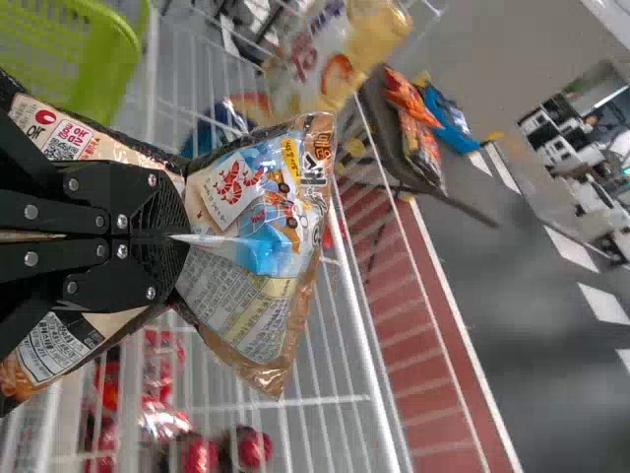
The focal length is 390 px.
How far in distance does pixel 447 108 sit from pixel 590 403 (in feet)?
9.821

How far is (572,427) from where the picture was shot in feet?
9.303

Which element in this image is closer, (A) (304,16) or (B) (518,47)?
(A) (304,16)

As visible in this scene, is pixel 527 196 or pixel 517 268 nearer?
pixel 517 268

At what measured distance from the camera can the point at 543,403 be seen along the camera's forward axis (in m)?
2.754

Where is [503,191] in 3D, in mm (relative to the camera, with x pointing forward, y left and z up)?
(4801, -2287, 530)

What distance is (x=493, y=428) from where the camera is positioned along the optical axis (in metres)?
2.219

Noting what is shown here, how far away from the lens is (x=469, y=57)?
1776mm

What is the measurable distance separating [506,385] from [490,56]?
80.70 inches

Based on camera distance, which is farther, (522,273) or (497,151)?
(497,151)

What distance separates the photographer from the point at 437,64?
179.5 centimetres

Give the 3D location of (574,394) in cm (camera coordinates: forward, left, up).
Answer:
(311.7, -206.9, -130.6)

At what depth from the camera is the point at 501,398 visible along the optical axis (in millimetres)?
2457

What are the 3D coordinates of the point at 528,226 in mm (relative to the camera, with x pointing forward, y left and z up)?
(4707, -2546, 98)

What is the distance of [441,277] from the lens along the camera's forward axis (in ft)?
8.960

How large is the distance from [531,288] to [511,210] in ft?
3.965

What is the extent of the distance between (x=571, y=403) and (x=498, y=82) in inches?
102.00

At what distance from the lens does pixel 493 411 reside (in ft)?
7.611

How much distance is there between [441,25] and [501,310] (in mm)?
2298

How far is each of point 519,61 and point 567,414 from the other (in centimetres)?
258.1

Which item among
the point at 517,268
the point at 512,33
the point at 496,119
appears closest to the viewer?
the point at 512,33

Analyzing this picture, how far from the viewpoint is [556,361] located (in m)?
3.255

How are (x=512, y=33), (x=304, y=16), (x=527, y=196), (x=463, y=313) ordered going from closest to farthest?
(x=304, y=16)
(x=512, y=33)
(x=463, y=313)
(x=527, y=196)
